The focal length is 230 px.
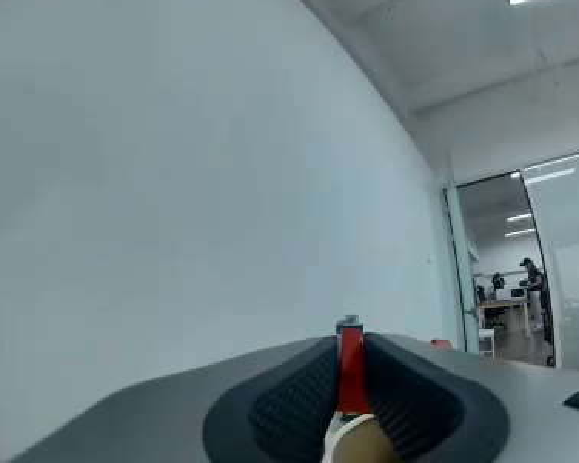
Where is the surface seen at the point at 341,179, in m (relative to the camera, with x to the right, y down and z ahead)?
(0.193, -0.202, 0.858)

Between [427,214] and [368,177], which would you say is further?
[427,214]

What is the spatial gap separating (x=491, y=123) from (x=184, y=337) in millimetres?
3201

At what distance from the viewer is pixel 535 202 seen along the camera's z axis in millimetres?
1471

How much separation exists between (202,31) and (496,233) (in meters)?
3.380

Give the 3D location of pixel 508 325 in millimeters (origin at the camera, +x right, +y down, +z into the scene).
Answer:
(3794, 1843, 2825)

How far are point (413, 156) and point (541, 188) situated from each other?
1.493 metres

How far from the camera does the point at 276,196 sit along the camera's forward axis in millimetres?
623

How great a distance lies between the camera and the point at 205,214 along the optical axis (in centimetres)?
48.4

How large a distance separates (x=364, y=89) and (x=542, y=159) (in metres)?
2.121

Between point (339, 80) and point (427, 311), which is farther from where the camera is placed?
point (427, 311)

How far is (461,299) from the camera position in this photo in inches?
74.76

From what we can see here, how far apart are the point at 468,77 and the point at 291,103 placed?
2660 millimetres

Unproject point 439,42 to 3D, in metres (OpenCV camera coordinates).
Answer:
(1.400, -1.959, 1.573)

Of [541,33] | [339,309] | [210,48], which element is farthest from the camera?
[541,33]

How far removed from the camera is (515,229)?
78.50 inches

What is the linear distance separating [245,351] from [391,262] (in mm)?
803

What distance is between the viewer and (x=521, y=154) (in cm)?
158.1

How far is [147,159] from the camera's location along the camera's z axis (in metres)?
0.417

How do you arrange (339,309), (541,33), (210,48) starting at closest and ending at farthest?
1. (210,48)
2. (339,309)
3. (541,33)

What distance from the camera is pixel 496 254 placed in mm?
2247

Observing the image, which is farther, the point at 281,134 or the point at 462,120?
the point at 462,120

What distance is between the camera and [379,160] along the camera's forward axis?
3.788 ft
